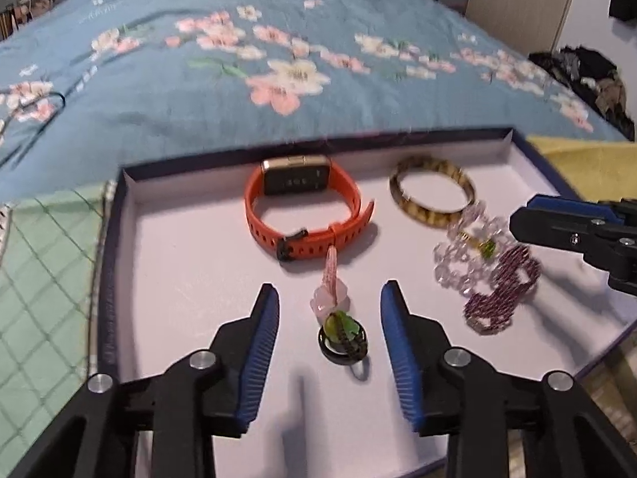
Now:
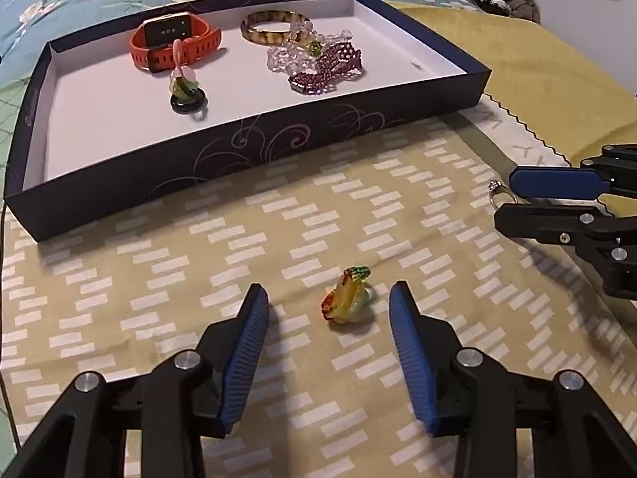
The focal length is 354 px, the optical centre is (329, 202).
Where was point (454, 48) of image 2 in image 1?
hidden
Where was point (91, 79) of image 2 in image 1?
[187, 241]
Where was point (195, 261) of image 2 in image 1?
out of view
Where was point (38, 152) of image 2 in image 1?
hidden
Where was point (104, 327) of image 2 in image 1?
out of view
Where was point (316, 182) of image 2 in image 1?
hidden
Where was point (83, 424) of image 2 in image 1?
on the gripper
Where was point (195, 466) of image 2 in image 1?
on the gripper
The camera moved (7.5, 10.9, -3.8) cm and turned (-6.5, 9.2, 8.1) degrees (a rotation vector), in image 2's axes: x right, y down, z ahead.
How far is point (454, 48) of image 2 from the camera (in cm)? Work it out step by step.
Same point in image 1: hidden, so can't triangulate
Depth by eye ~ 24.5 cm
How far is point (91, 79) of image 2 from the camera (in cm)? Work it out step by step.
Same point in image 1: (187, 241)
Lens distortion: too large to triangulate
Depth by eye ~ 21.3 cm
